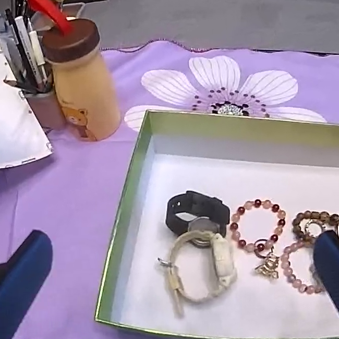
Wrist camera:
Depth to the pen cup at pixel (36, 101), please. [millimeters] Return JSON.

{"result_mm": 360}

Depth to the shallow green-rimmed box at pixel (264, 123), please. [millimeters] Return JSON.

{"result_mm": 311}

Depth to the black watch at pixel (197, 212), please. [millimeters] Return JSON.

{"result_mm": 256}

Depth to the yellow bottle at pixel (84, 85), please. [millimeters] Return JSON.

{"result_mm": 333}

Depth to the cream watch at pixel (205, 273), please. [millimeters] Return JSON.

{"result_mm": 285}

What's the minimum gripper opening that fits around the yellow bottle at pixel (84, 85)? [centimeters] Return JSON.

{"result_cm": 6.7}

